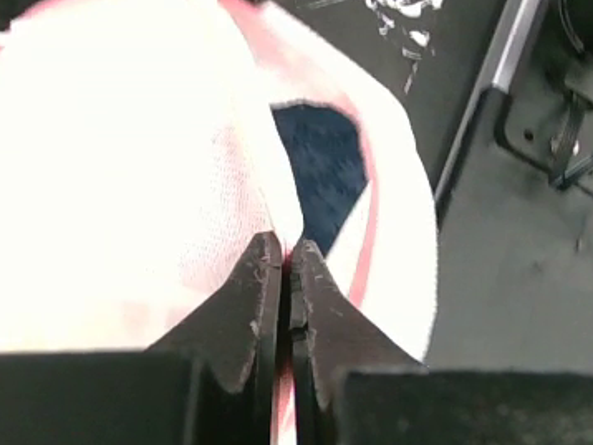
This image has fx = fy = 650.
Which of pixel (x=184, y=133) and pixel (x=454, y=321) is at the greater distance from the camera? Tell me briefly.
Comparing how far pixel (x=184, y=133) and pixel (x=454, y=321) are from the camera, the farther is pixel (x=454, y=321).

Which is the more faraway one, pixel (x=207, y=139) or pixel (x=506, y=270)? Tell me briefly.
Comparing pixel (x=207, y=139) with pixel (x=506, y=270), the object at greater depth is pixel (x=506, y=270).

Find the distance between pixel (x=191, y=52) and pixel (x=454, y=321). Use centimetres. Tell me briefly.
From pixel (x=191, y=52) to pixel (x=454, y=321) it is 20.8 cm.

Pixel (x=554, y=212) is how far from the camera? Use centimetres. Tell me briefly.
Along the camera's viewing axis, pixel (x=554, y=212) is 34.3 cm out.

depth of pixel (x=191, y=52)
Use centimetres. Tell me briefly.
Looking through the camera, pixel (x=191, y=52) is about 16.6 cm away.

